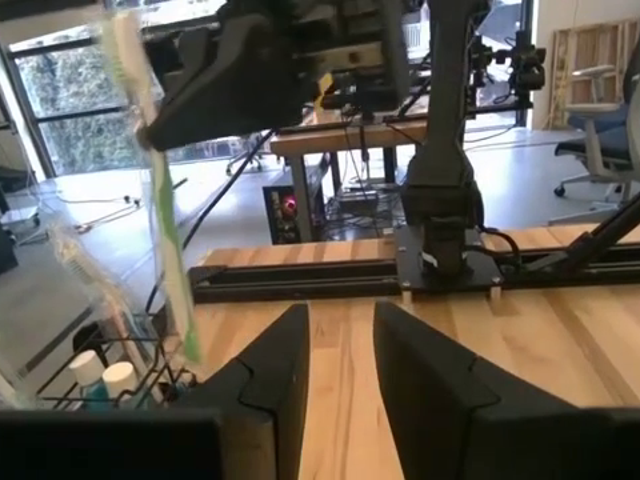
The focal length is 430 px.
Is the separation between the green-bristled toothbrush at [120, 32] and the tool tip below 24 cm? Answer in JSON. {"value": true}
